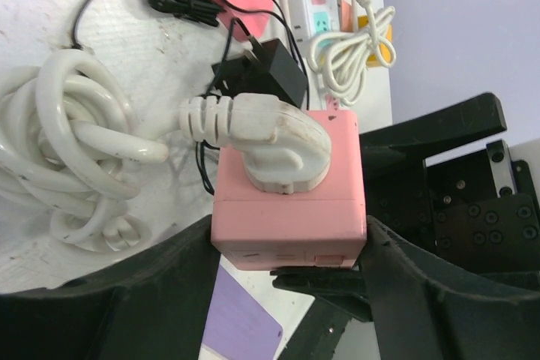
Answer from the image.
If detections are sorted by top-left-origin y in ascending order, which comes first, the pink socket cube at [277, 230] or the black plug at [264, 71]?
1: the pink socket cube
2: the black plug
2
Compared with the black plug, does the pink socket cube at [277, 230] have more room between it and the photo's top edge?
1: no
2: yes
2
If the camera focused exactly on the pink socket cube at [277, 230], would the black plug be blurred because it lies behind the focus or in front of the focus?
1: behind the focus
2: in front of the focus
1
